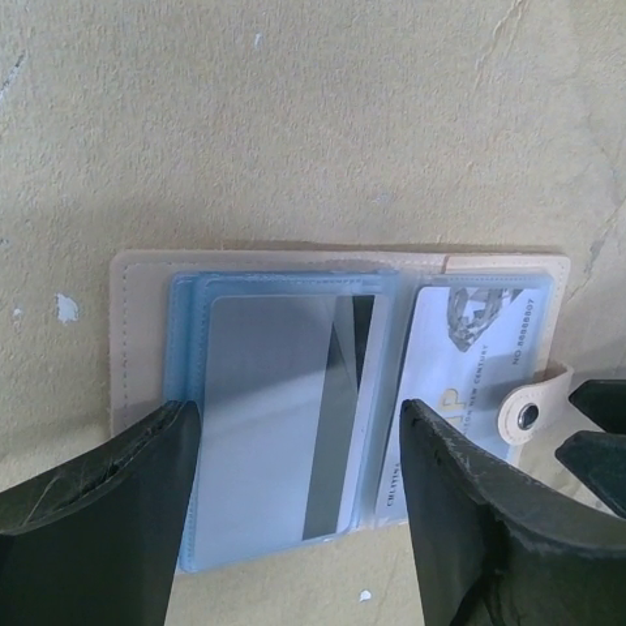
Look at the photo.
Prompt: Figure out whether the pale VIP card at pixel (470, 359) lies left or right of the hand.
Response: right

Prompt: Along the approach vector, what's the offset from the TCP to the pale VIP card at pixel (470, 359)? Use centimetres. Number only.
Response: 3.9

